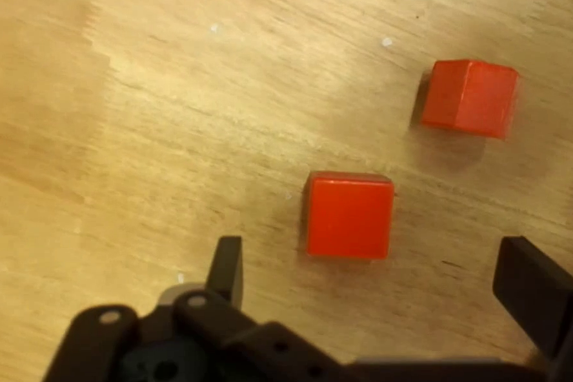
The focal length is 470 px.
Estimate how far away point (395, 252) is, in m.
0.246
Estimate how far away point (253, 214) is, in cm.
24.5
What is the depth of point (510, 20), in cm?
22.4
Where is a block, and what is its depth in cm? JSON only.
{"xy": [348, 196], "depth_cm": 21.4}
